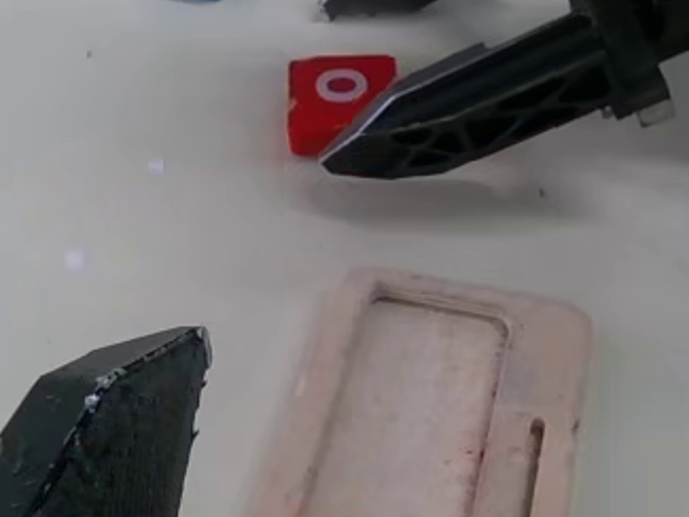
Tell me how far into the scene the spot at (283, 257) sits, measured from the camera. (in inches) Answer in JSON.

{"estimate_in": 8.2}

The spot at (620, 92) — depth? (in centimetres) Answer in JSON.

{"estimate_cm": 18.7}

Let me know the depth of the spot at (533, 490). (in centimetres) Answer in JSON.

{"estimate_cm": 16.5}

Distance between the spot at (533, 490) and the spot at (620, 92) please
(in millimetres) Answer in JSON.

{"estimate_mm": 91}

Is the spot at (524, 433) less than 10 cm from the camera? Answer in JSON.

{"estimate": false}

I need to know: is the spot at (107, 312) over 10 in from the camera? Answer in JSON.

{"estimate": false}

